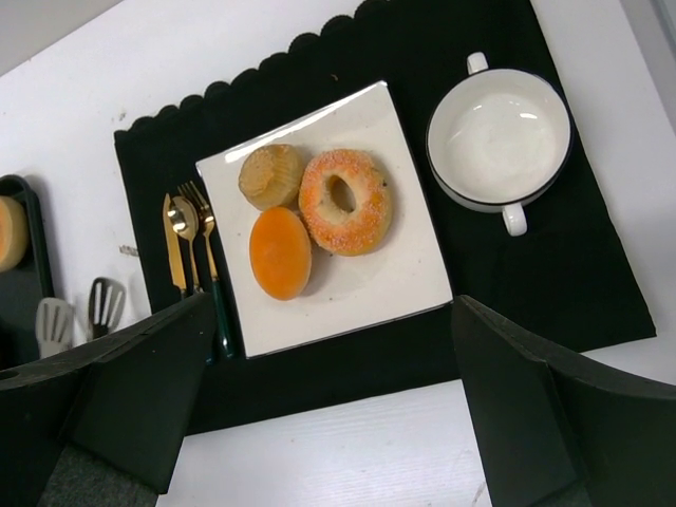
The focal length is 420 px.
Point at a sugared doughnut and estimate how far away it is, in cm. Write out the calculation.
Location: (343, 231)
Endpoints: (345, 149), (345, 255)
Apparent size = 255 - 149 = 106 px
Physical size: about 9.4 cm
Distance from the camera = focal length * physical size / apparent size = 420 * 9.4 / 106 = 37.2 cm
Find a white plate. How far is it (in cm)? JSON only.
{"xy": [399, 280], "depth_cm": 37.2}
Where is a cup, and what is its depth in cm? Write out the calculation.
Location: (499, 132)
Endpoints: (461, 204), (534, 75)
Apparent size = sqrt((534 - 461)^2 + (204 - 75)^2) = 148 px
Physical size: about 11.3 cm
Distance from the camera = focal length * physical size / apparent size = 420 * 11.3 / 148 = 32.1 cm
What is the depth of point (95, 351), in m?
0.09
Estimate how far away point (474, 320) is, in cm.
12.1
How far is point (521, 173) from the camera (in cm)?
34.7
